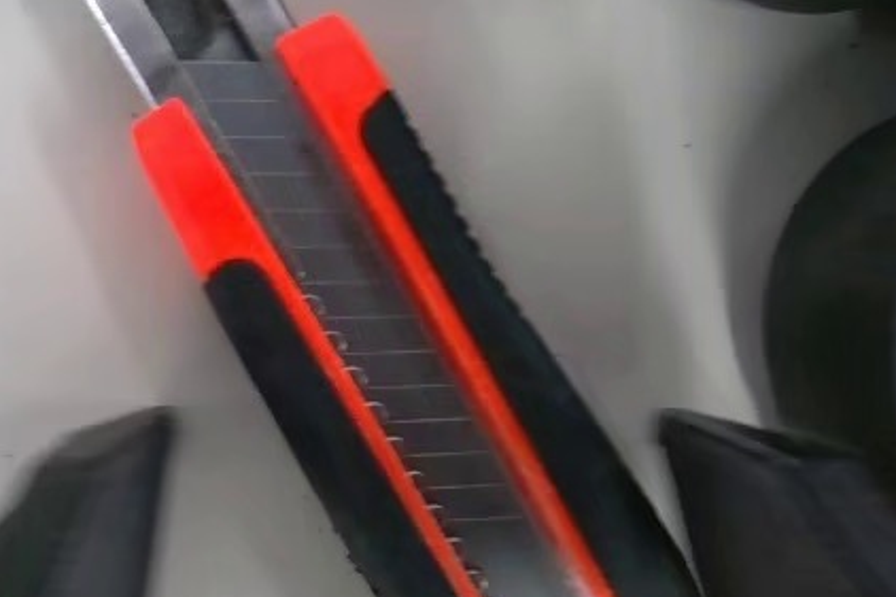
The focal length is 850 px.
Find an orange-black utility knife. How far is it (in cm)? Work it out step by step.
Pixel: (487, 508)
Edge pixels: (303, 464), (540, 341)
Apparent size = √((540 − 303)² + (464 − 341)²) = 267 px
True size ≈ 3.0 cm
Distance from the camera = focal length × true size / apparent size = 850 × 3.0 / 267 = 9.6 cm
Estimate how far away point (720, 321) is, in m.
0.108
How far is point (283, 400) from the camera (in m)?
0.094
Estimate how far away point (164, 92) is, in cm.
9.2
